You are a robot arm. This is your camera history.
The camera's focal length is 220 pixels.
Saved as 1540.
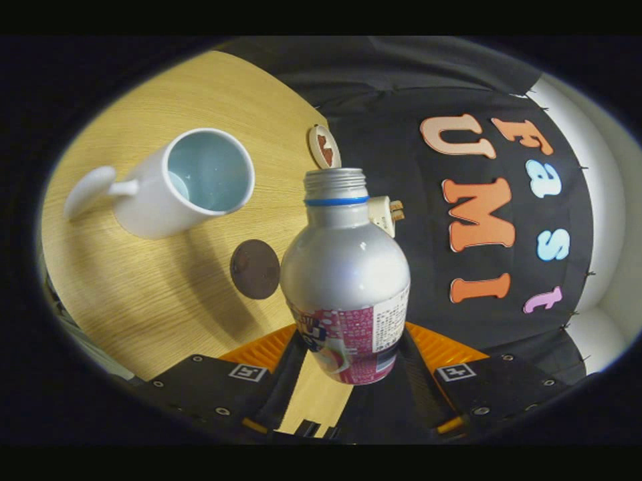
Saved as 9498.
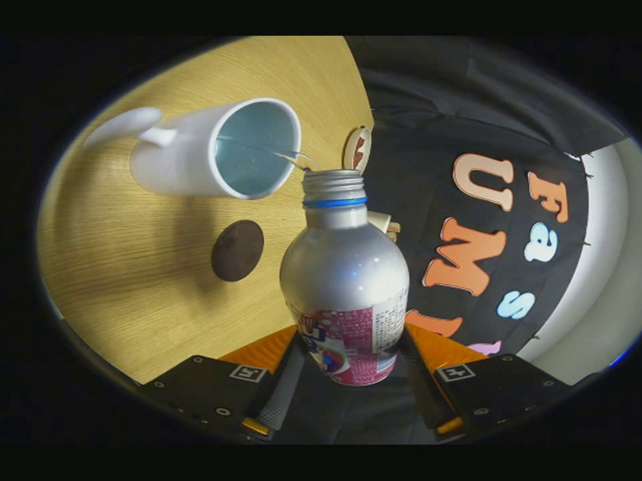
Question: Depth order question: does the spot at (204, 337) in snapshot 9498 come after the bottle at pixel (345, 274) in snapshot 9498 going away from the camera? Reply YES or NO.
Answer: YES

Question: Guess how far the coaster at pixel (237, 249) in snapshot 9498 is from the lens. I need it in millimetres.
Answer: About 301 millimeters.

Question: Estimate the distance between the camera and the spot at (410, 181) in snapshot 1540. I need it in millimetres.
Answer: Its depth is about 799 millimeters.

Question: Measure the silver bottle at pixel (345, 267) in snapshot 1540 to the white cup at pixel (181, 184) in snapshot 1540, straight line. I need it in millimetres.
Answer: Close to 194 millimeters.

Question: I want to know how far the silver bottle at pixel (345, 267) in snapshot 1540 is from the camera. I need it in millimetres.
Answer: 91 millimeters from the camera.

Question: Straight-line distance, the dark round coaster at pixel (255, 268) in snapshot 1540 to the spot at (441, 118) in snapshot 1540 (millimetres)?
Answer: 1014 millimeters

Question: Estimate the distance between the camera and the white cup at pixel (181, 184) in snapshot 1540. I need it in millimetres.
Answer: Looks like 177 millimeters.

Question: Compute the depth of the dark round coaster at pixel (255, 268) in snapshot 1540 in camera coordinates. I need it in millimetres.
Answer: The camera is 320 millimeters from the dark round coaster at pixel (255, 268) in snapshot 1540.

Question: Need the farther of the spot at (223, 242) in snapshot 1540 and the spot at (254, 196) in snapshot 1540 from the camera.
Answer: That would be the spot at (254, 196) in snapshot 1540.

